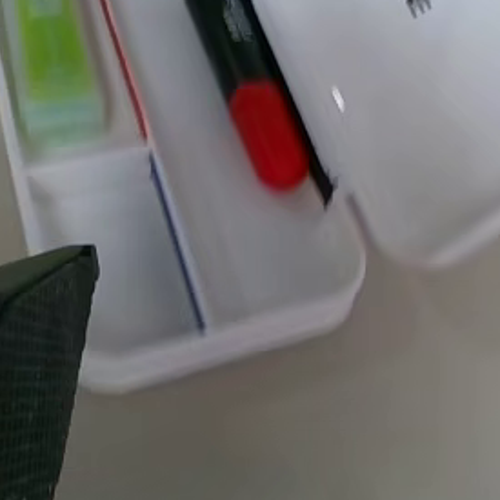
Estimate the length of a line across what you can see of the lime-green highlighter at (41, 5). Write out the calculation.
Actual span ~ 2.4 cm
Endpoints: (3, 12), (75, 0)
Span in the image = sqrt((75 - 3)**2 + (12 - 0)**2) = 73 px
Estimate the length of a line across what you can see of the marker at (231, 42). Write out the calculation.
Actual span ~ 2.0 cm
Endpoints: (207, 52), (261, 31)
Span in the image = sqrt((261 - 207)**2 + (52 - 31)**2) = 58 px
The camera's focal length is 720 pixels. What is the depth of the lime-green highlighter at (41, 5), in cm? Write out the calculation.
Depth = focal length * actual span / span in the image = 720 * 2.4 / 73 = 23.7 cm
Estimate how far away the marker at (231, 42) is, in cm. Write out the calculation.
Depth = focal length * actual span / span in the image = 720 * 2.0 / 58 = 24.8 cm
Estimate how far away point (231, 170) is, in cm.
23.5
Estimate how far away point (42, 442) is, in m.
0.079
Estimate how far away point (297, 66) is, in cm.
24.4
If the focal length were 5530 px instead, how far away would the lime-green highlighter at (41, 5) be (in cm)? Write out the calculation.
Depth = focal length * actual span / span in the image = 5530 * 2.4 / 73 = 181.8 cm
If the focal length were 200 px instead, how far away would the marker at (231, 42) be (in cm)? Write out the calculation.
Depth = focal length * actual span / span in the image = 200 * 2.0 / 58 = 6.9 cm
